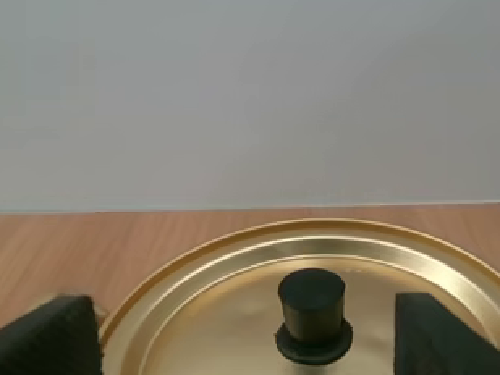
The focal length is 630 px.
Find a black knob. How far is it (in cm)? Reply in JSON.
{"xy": [314, 337], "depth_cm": 21.8}
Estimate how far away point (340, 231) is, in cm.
29.6
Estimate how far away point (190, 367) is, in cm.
22.9
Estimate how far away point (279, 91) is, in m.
0.41
